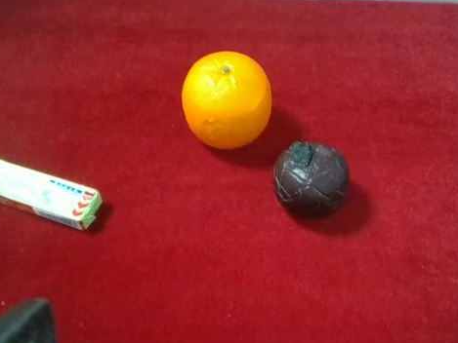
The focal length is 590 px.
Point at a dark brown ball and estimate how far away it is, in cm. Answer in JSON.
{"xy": [312, 173], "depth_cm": 43.3}
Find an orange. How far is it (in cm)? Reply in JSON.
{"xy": [228, 92], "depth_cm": 45.5}
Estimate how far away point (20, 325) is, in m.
0.098
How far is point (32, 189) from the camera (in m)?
0.454
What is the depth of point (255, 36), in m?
0.598
